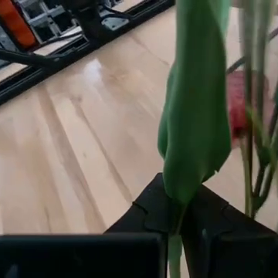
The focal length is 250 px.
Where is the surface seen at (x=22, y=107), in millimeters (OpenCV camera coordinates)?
(-260, -70, 567)

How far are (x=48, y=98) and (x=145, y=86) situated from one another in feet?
0.740

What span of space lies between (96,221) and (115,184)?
57 mm

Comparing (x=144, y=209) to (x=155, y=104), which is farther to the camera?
(x=155, y=104)

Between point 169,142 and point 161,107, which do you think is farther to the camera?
point 161,107

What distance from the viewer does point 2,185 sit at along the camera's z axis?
434 millimetres

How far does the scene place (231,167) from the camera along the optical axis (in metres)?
0.319

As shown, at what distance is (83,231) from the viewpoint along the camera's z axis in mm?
332

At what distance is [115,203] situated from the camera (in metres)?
0.342

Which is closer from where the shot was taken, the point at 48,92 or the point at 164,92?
the point at 164,92

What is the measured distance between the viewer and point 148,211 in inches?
2.75

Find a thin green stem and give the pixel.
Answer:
(176, 241)

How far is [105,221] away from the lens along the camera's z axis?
13.04 inches

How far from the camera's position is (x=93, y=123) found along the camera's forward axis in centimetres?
45.8

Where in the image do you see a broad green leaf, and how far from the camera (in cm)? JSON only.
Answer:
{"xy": [192, 116], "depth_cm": 7.6}

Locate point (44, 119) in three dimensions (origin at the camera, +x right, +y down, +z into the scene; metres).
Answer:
(-0.192, -0.040, 0.514)

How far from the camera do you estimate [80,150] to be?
16.74 inches

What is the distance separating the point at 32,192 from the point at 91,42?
394mm

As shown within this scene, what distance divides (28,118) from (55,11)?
182.4 centimetres
